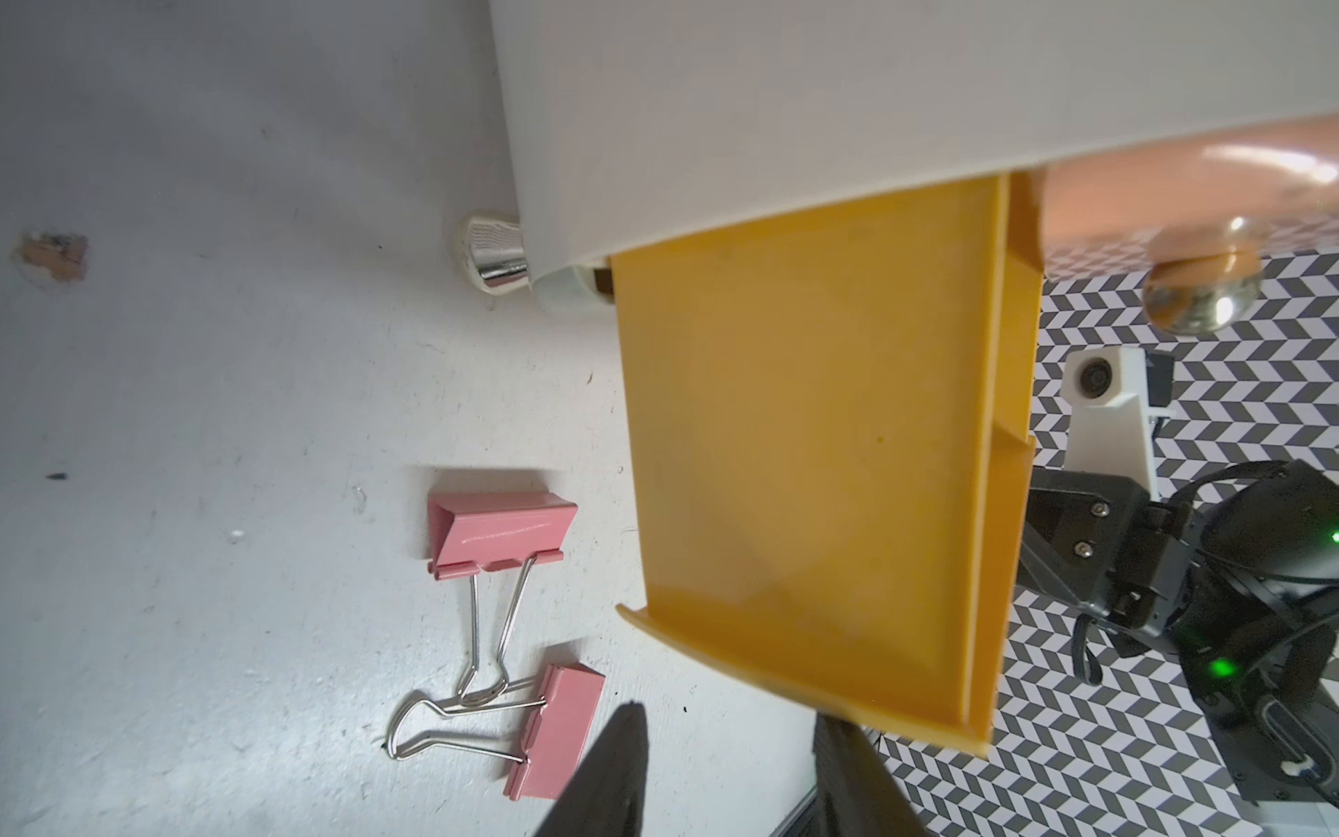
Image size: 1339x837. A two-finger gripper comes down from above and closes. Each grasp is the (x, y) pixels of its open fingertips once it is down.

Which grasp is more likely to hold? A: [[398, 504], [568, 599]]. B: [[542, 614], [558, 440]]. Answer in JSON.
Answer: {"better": "B", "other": "slips"}

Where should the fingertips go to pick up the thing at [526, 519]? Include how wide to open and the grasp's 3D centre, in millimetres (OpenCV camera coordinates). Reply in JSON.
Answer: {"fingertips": [[491, 595], [509, 465]], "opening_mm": 49, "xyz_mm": [-85, 31, 188]}

